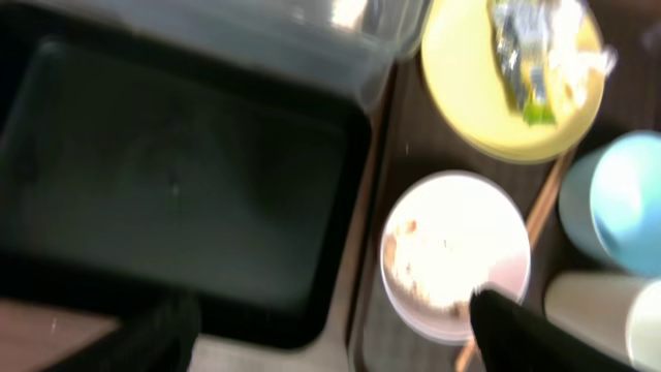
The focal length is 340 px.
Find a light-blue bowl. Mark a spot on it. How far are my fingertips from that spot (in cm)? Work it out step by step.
Where the fingertips would meet: at (329, 305), depth ~ 9.5 cm
Light-blue bowl: at (609, 202), depth ~ 32.4 cm
Forward = object depth - fingertip depth = 32.4 - 9.5 = 22.9 cm
Right of the fingertips ~ 27.1 cm
Down from the fingertips ~ -1.9 cm
Straight-line distance = sqrt(forward**2 + right**2 + down**2) = sqrt(22.9**2 + 27.1**2 + (-1.9)**2) = 35.5 cm
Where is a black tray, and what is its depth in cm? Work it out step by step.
Position in the image: (182, 161)
Edges: (143, 300), (188, 52)
Span in the image = sqrt((188 - 143)**2 + (300 - 52)**2) = 252 px
True span ~ 18.7 cm
Depth = focal length * true span / span in the image = 340 * 18.7 / 252 = 25.2 cm
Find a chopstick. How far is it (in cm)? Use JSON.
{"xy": [542, 207], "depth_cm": 31.3}
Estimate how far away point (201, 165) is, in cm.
26.5
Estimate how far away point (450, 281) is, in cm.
28.3
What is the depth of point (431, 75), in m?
0.298
